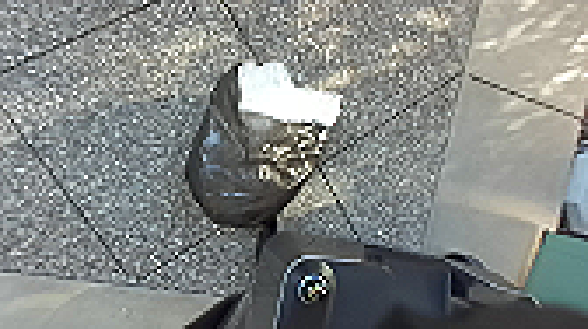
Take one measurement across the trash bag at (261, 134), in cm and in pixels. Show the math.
Physical size ~ 36.1 cm
Edges: (226, 221), (286, 76)
Apparent size = sqrt((286 - 226)**2 + (221 - 76)**2) = 157 px
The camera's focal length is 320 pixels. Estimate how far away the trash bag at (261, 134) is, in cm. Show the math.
Depth = focal length * physical size / apparent size = 320 * 36.1 / 157 = 73.6 cm
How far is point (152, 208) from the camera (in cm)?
81.6
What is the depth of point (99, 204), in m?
0.78
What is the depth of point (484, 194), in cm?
113.0
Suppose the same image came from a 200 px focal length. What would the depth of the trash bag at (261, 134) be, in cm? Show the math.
Depth = focal length * physical size / apparent size = 200 * 36.1 / 157 = 46.0 cm
